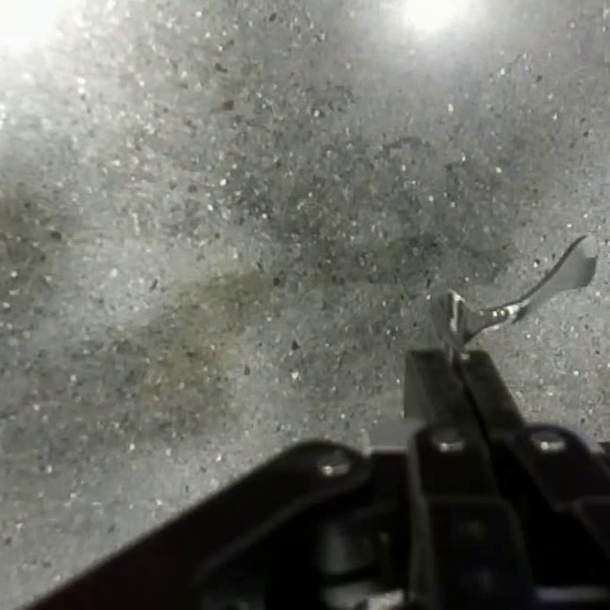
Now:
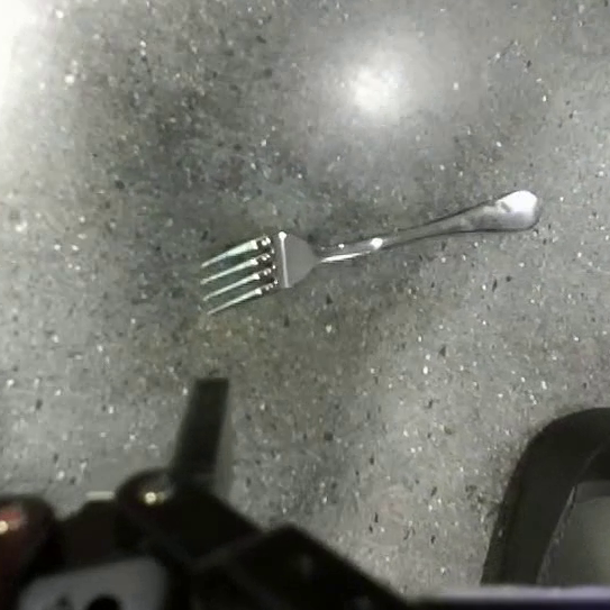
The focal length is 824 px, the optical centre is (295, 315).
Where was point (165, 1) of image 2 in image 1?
[107, 32]
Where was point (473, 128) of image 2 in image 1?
[469, 154]
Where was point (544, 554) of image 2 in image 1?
hidden
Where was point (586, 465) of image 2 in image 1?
hidden
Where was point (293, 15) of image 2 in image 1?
[259, 38]
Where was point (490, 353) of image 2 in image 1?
hidden
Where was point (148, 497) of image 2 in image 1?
on the gripper
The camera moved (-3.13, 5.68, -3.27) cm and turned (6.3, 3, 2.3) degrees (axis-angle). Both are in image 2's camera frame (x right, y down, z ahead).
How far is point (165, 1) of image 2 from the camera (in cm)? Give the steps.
Match in image 1: (107, 32)
Lens distortion: small
Corrected for the turn = (107, 32) rotated by (-6.3, -3, -2.3) degrees = (58, 135)
Disparity in y = 135 - 1 = 134 px
Pixels from centre = 135 - 315 = -180 px
Depth = (focal length × move down - pixels from centre × move ahead) / disparity = (824 × 5.68 - (-180) × (-3.27)) / 134 = (4680.32 - 588.6) / 134 = 4091.72 / 134 = 30.5 cm
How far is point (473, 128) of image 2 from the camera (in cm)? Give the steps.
Match in image 1: (469, 154)
Lens distortion: small
Corrected for the turn = (469, 154) rotated by (-6.3, -3, -2.3) degrees = (417, 242)
Disparity in y = 242 - 128 = 114 px
Pixels from centre = 242 - 315 = -73 px
Depth = (focal length × move down - pixels from centre × move ahead) / disparity = (824 × 5.68 - (-73) × (-3.27)) / 114 = (4680.32 - 238.71) / 114 = 4441.61 / 114 = 39.0 cm
